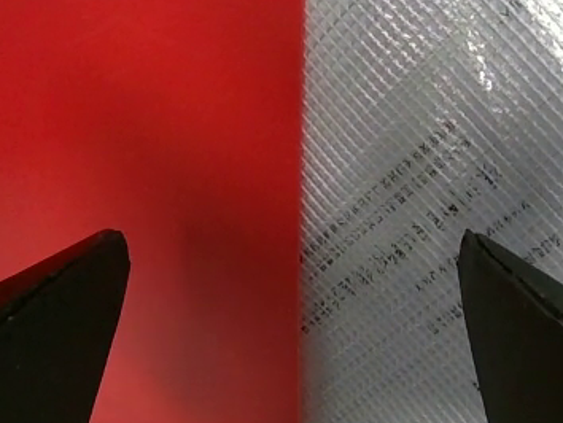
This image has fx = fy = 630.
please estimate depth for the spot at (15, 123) About 20.0 cm.
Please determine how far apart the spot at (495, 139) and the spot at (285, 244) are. About 6.5 cm.
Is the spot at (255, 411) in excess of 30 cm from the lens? No.
